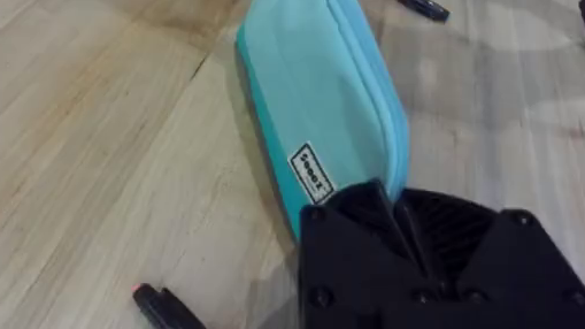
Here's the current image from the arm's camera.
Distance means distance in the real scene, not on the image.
Find the distance between point (236, 282) and point (152, 246). Round it. Say it as you would aloud. five centimetres
Would you say point (436, 54) lies more than 70 centimetres from where the camera is? Yes or no? no
Estimate how far from the lens point (152, 246) is. Round it. Say it as you would aloud. twenty-four centimetres
Out of point (236, 282) and point (177, 140), which is closer in? point (236, 282)
what is distance of point (555, 21) to the camera
Round it. Say it as you would aloud. forty-nine centimetres
Would you say point (108, 254) or point (52, 7) is farther from the camera? point (52, 7)
